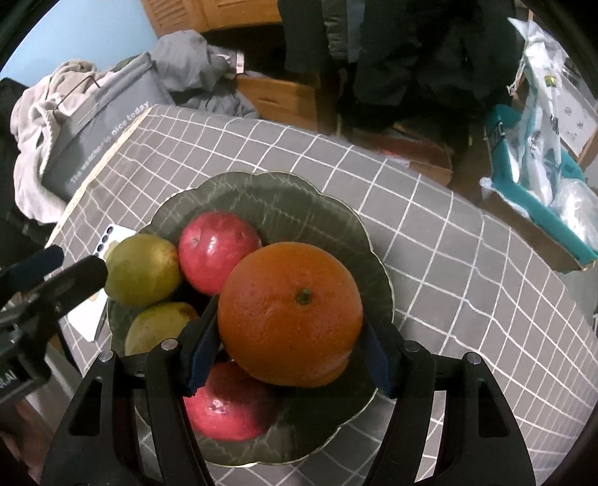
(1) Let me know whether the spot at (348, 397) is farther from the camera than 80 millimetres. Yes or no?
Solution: Yes.
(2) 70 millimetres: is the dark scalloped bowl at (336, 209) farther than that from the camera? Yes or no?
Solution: Yes.
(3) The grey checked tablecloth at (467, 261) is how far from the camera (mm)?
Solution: 160 millimetres.
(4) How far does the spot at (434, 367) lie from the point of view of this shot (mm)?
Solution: 59 millimetres.
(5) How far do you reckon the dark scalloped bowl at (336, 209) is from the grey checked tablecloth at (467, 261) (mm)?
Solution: 129 millimetres.
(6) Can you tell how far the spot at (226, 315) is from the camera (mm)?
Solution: 88 millimetres.
